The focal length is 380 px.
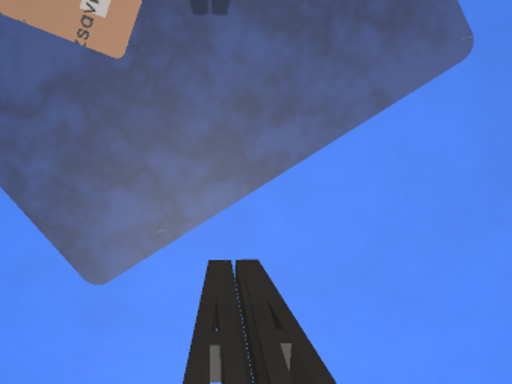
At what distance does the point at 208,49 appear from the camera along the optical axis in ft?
0.51

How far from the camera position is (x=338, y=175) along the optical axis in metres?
0.19

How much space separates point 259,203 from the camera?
19.1 cm

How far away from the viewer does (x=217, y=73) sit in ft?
0.53

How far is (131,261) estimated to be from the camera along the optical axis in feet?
0.63

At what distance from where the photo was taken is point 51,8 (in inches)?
5.41

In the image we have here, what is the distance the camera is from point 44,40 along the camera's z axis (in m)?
0.14

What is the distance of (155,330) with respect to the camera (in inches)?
8.31
